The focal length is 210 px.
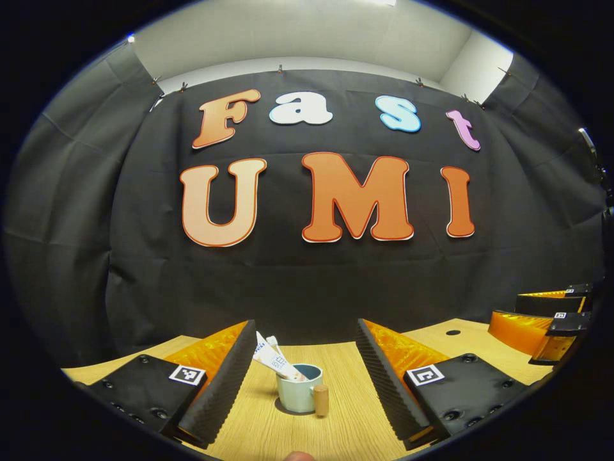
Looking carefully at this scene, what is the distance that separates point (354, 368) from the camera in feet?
1.39

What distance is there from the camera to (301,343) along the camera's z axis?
23.37 inches

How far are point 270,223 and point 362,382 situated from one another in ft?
1.83

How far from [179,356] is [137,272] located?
72.3 centimetres

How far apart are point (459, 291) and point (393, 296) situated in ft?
1.01

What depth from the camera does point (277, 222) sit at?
601 mm

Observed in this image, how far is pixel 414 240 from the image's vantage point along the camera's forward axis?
1.987ft

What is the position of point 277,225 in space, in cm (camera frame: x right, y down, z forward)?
(-8.6, -1.8, 60.0)

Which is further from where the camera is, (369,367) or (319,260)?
(319,260)

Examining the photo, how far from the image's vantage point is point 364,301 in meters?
0.60

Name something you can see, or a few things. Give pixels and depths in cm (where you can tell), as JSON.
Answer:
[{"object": "worktop", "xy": [345, 365], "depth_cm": 44.8}, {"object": "small wooden cylinder", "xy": [321, 400]}, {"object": "toothbrush", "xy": [272, 342]}]

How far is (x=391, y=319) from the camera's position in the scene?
1.956 feet

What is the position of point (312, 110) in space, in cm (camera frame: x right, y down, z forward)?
(2.2, -53.4, 67.6)

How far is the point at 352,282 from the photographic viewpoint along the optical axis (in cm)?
60.1

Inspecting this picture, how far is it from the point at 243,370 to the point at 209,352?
26mm

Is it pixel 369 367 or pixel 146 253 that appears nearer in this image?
pixel 369 367

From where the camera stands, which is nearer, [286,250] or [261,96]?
[286,250]

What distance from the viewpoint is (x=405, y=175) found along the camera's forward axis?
24.30 inches
